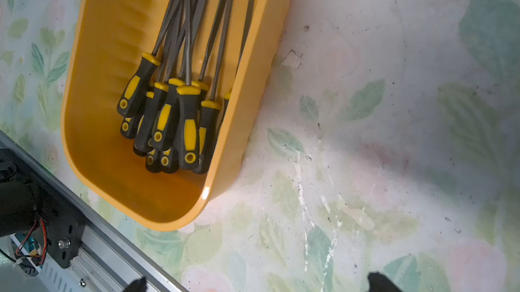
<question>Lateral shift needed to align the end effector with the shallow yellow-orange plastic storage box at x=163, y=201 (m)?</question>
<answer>left 0.074</answer>
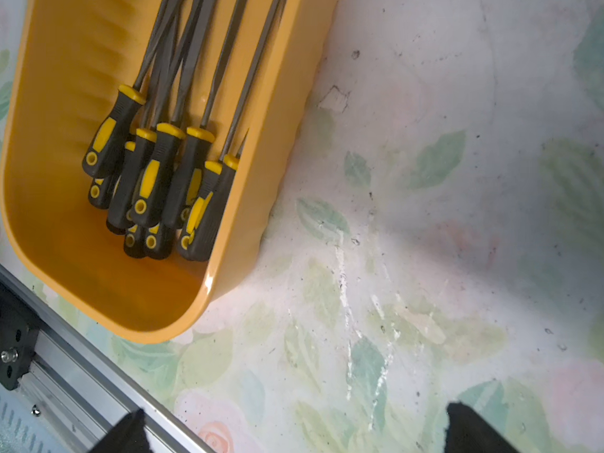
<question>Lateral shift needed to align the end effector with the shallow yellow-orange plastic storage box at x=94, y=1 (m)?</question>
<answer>left 0.116</answer>
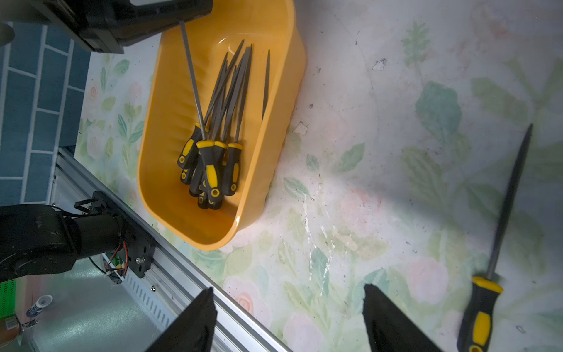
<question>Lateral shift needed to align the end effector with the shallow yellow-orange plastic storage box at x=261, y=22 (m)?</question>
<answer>left 0.028</answer>
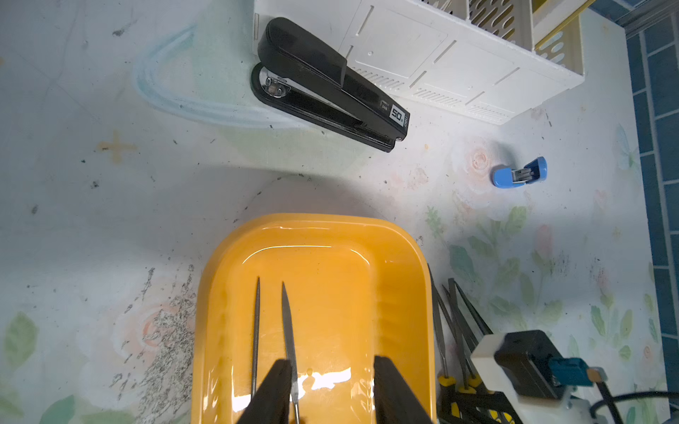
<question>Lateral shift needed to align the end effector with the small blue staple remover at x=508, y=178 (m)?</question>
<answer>right 0.229</answer>
